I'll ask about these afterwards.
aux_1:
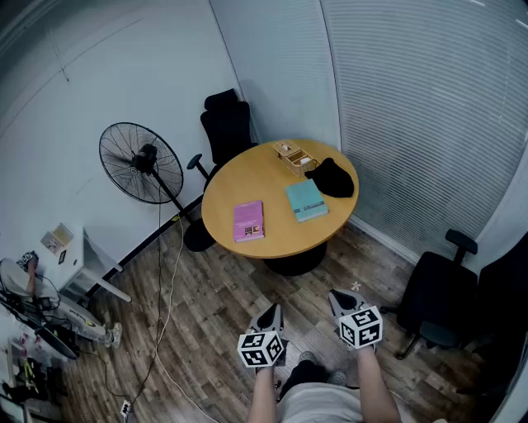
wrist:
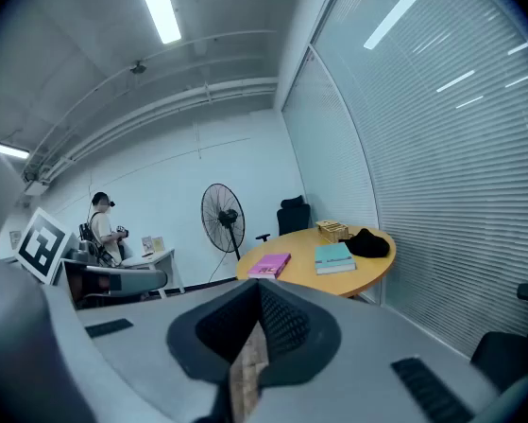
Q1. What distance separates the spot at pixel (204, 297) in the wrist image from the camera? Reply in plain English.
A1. 8 cm or so.

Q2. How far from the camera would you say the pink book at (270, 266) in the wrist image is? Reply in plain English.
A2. The camera is 71 cm from the pink book at (270, 266) in the wrist image.

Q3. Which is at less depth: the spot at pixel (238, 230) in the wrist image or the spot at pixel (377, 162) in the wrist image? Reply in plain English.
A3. The spot at pixel (377, 162) in the wrist image.

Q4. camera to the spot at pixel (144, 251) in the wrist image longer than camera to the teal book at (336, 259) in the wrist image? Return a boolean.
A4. true

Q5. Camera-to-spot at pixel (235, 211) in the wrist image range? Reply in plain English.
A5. The camera is 155 cm from the spot at pixel (235, 211) in the wrist image.

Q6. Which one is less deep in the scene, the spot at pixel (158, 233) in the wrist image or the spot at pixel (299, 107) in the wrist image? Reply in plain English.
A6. The spot at pixel (299, 107) in the wrist image is closest.

